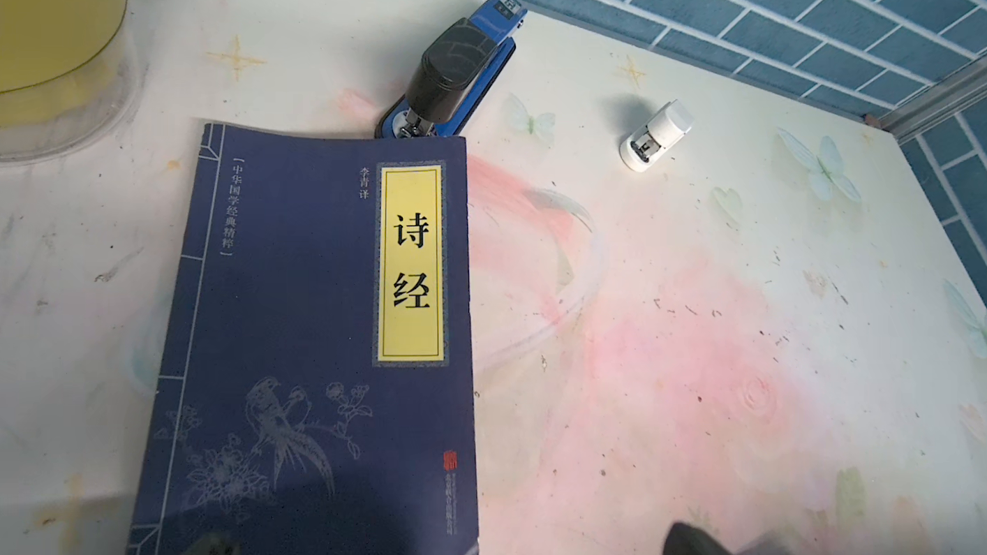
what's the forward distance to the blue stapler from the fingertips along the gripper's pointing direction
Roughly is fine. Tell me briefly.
Around 20cm to go.
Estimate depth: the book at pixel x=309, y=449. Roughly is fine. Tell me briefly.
Somewhere near 19cm.
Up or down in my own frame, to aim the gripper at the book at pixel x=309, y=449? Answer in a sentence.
Move down.
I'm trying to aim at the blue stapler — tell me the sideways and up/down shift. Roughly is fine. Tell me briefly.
1cm right and 7cm up.
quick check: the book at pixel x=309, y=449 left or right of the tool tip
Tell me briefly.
Left, no doubt.
